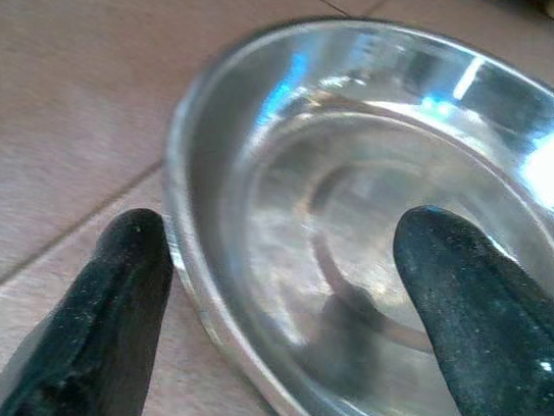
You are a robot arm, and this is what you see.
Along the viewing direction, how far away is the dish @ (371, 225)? 0.153 metres.
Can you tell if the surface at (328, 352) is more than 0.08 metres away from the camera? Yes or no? Yes.
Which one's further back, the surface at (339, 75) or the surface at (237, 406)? The surface at (339, 75).
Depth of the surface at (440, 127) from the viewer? 0.186 metres.
